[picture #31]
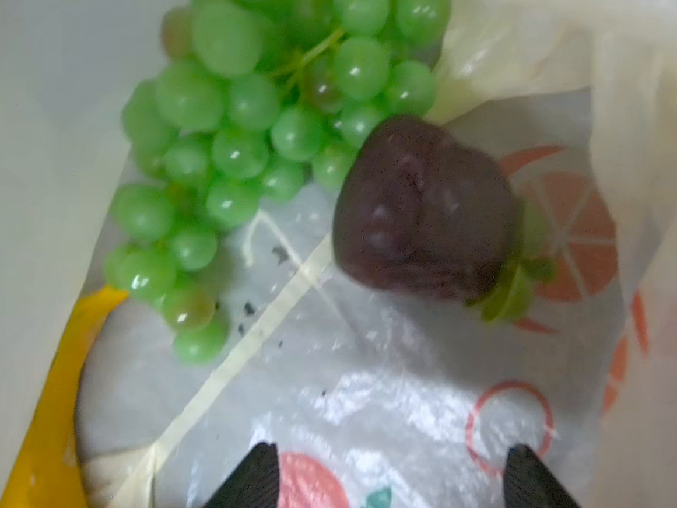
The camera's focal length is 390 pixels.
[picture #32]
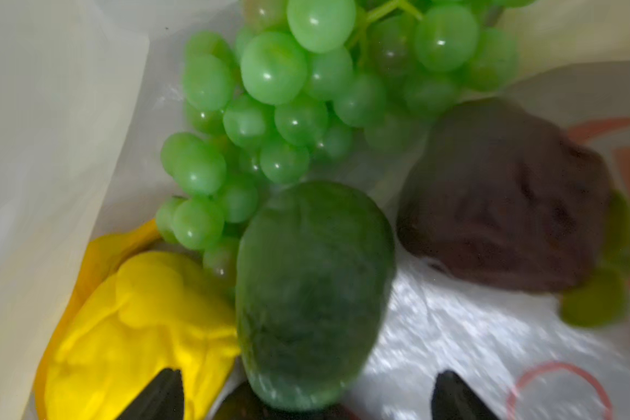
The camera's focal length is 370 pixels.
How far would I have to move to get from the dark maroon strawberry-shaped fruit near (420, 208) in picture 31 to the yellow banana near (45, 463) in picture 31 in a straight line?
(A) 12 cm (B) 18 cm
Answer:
B
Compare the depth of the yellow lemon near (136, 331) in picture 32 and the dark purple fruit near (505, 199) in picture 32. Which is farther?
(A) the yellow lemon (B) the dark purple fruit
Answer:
A
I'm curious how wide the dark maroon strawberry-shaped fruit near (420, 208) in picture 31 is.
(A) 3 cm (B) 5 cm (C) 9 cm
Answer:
B
